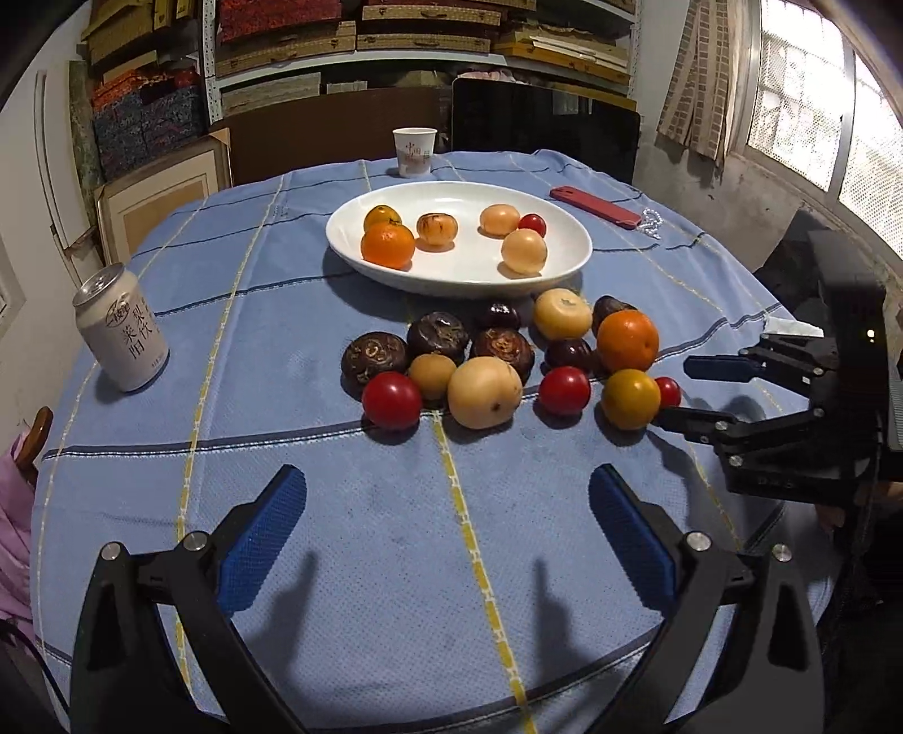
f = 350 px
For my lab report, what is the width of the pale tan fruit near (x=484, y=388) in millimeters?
39mm

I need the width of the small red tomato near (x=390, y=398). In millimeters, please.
31mm

